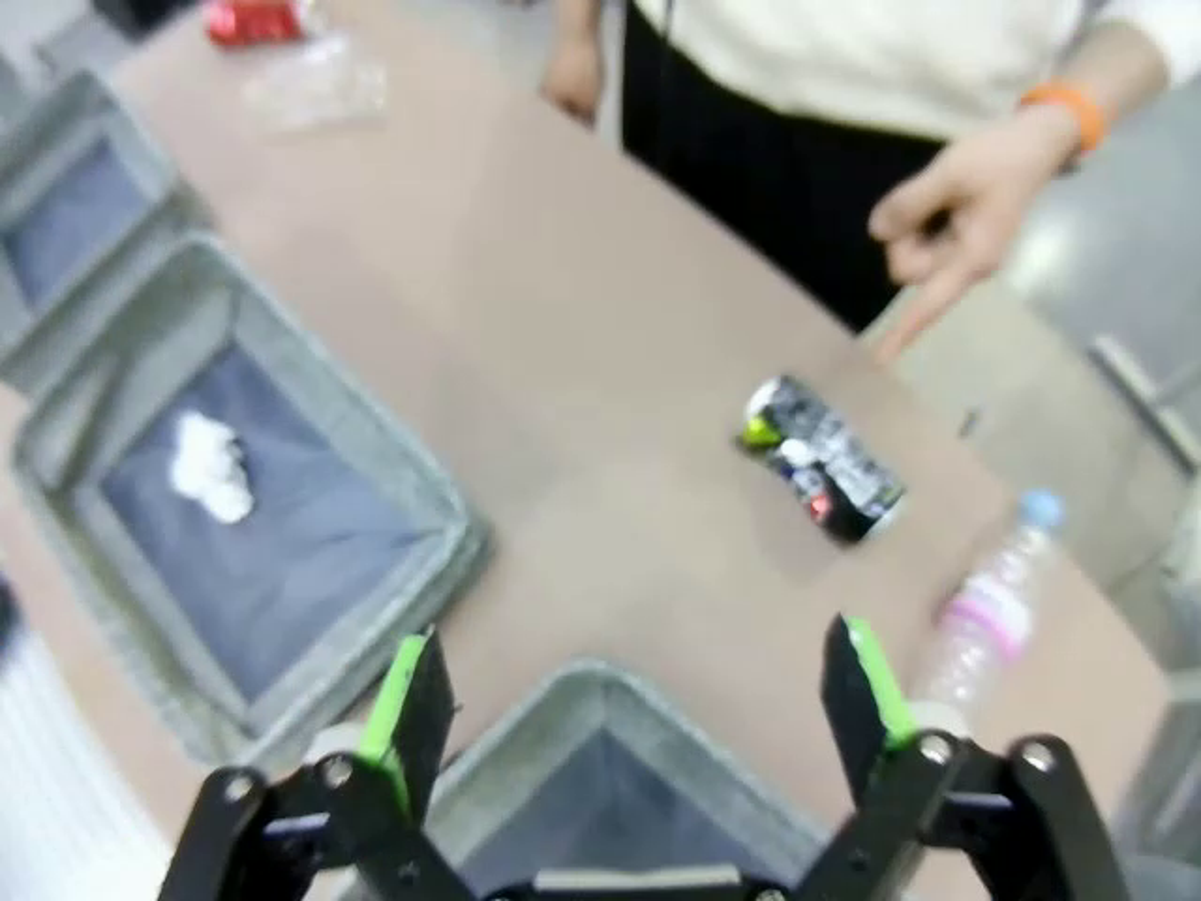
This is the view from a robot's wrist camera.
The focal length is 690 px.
Q1. What's the range from the camera to the dark can in cm? A rough figure will do. Just the number.
A1. 40

Q2. How much distance lies between the dark can at (824, 472) and the bottle at (980, 616), point to point in cm? A rough figure will do. Just the number.
A2. 13

Q3. What's the end-to-end length of the dark can in cm? A rough figure will do. Just the number.
A3. 11

